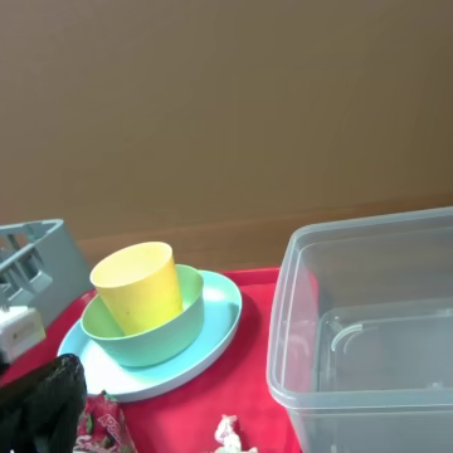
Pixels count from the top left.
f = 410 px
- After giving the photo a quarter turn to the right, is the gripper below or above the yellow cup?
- Below.
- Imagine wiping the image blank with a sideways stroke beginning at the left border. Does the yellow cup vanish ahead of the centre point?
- Yes.
